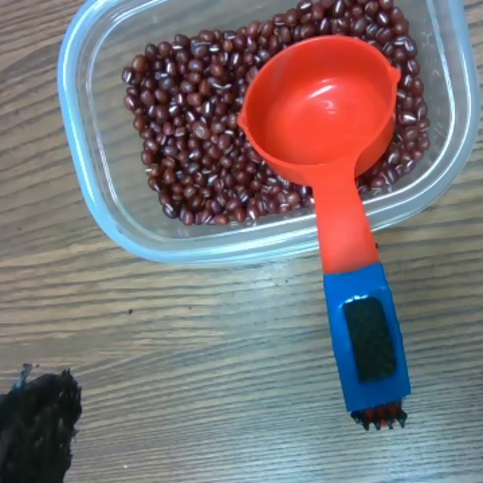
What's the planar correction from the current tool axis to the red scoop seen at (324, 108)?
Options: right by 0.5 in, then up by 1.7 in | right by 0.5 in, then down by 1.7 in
right by 0.5 in, then up by 1.7 in
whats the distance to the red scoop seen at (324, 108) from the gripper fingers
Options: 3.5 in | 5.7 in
5.7 in
